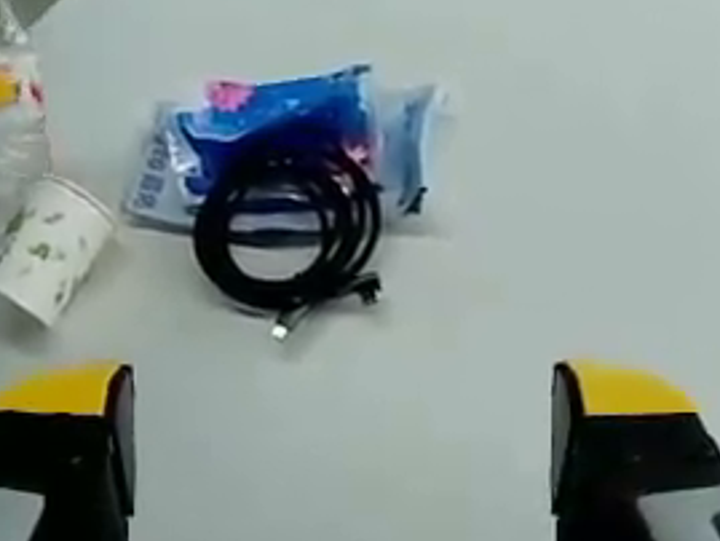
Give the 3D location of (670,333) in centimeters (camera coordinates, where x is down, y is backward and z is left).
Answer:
(4.0, -25.3, -15.3)

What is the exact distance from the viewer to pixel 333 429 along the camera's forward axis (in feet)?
0.86

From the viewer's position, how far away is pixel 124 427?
0.321 ft

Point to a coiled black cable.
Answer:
(287, 220)

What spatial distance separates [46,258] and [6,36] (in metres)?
0.17

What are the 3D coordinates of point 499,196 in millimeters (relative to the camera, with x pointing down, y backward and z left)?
(-41, -324, -82)

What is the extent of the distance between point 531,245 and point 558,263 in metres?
0.02

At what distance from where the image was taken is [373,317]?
0.29 meters

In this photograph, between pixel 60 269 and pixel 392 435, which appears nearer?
pixel 392 435

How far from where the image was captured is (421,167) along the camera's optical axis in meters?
0.31

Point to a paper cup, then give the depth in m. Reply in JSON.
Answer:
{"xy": [44, 247], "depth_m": 0.296}

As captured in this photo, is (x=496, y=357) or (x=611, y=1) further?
(x=611, y=1)

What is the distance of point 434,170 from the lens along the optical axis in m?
0.34

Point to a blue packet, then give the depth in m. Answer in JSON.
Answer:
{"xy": [271, 116], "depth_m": 0.344}

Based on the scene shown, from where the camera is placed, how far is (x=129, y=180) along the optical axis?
389 millimetres

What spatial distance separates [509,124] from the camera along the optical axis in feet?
1.16

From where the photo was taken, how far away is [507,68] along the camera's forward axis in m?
0.39

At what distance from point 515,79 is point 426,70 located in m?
0.07

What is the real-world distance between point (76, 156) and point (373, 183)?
26.5 centimetres

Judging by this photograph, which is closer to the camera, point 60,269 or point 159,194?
point 60,269
